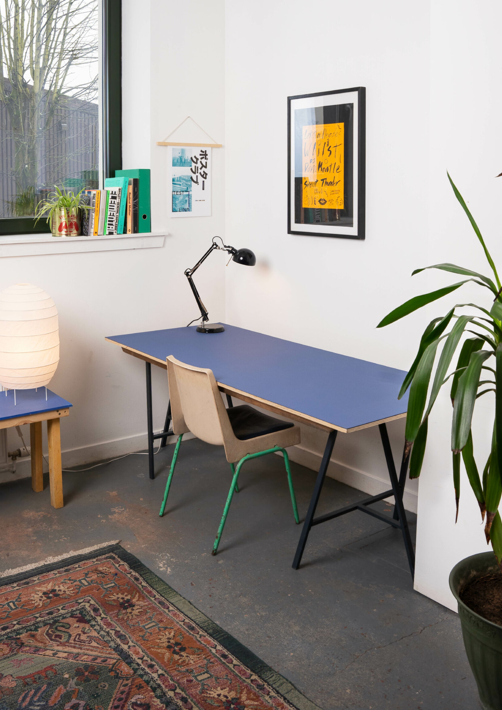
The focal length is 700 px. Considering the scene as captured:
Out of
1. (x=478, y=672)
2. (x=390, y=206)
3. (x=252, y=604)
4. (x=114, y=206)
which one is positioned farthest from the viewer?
(x=114, y=206)

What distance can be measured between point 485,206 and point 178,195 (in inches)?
85.1

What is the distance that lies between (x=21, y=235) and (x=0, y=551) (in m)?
1.67

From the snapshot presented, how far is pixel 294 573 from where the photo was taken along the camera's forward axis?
2.78 metres

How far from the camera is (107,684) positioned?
7.06 feet

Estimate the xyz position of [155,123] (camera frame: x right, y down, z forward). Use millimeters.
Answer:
(-529, -1287, 3868)

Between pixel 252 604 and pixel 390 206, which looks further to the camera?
pixel 390 206

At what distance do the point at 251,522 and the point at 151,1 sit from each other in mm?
2774

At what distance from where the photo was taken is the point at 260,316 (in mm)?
4069

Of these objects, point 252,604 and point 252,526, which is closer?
point 252,604

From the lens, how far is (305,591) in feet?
8.73

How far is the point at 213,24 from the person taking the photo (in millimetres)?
3985

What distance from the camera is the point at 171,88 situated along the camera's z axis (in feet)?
12.8

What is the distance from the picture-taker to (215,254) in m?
4.27

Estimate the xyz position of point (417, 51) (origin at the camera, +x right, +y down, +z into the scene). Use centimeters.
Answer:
(70, -127, 292)

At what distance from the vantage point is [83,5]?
3805 millimetres

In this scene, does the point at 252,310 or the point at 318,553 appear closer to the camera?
the point at 318,553

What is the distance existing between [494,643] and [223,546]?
4.44 ft

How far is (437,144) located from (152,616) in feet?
6.37

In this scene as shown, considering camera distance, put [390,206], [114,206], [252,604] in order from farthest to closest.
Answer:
[114,206]
[390,206]
[252,604]

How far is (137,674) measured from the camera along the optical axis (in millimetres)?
2197

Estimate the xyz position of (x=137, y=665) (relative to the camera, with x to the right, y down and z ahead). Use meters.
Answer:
(-0.36, 0.99, 2.23)

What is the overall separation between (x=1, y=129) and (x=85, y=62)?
0.64 m
